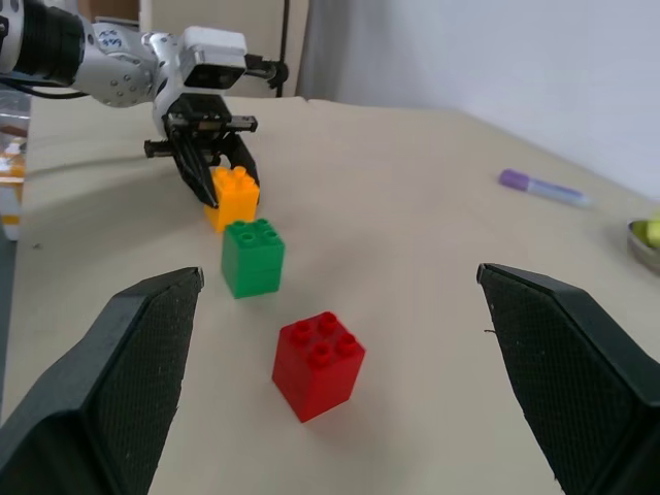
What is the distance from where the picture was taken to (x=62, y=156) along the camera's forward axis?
0.387m

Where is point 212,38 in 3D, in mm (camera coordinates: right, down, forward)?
(-84, -154, 303)

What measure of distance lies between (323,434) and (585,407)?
15.7 centimetres

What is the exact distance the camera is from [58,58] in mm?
299

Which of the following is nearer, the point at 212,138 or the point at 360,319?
the point at 360,319

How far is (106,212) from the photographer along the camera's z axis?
32.2 centimetres

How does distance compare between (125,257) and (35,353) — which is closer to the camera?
(35,353)

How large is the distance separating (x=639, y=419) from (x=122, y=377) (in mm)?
76

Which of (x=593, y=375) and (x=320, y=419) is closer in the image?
(x=593, y=375)

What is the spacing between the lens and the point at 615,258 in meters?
0.426

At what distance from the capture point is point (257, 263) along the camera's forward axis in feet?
0.861

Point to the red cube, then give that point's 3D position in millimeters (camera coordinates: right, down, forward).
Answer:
[318, 365], at (-3, 54, 185)

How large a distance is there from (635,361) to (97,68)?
380 millimetres

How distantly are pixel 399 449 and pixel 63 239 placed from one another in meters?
0.261

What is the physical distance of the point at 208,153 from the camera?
1.193 feet

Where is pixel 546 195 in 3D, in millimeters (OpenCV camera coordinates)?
(305, -69, 560)

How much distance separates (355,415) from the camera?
0.697 feet

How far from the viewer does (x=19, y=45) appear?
278mm
